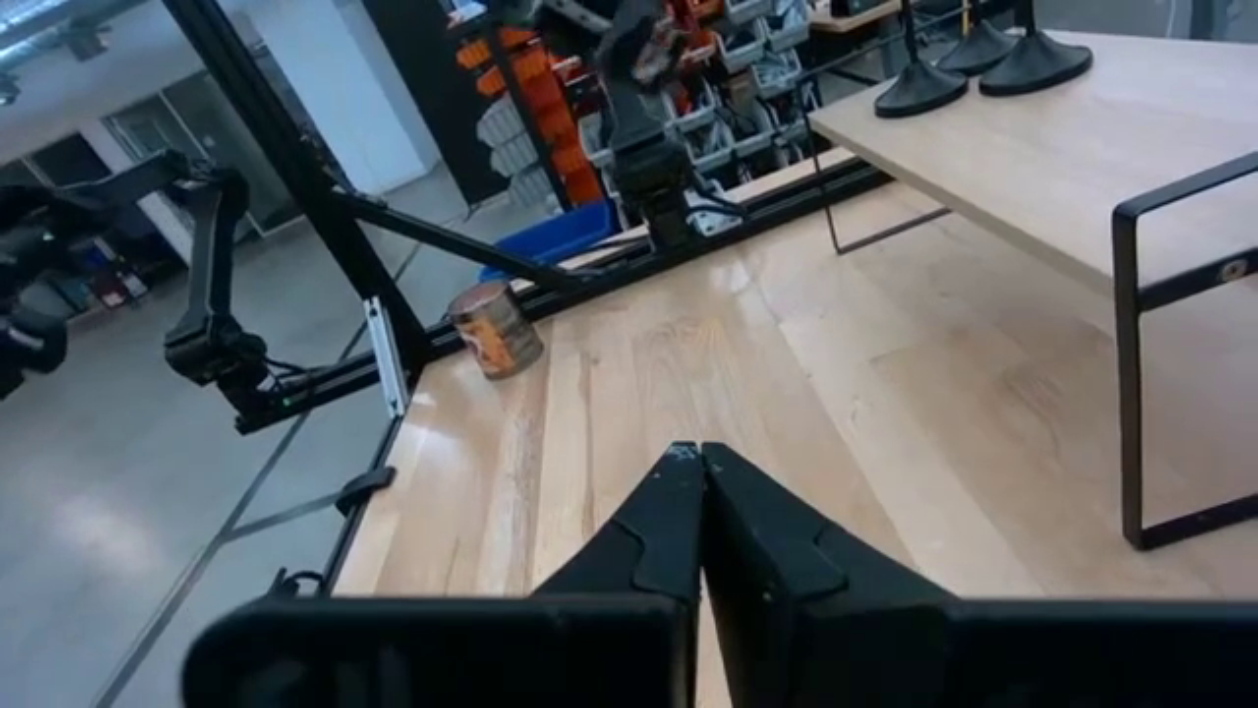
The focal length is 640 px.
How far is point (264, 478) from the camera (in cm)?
288.1
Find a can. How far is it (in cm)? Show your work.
Location: (492, 323)
Edges: (471, 287), (519, 370)
Span in the image = sqrt((519 - 471)^2 + (370 - 287)^2) = 96 px
True span ≈ 10.6 cm
Distance = focal length * true span / span in the image = 640 * 10.6 / 96 = 70.7 cm
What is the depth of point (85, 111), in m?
4.367
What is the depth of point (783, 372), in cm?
52.7
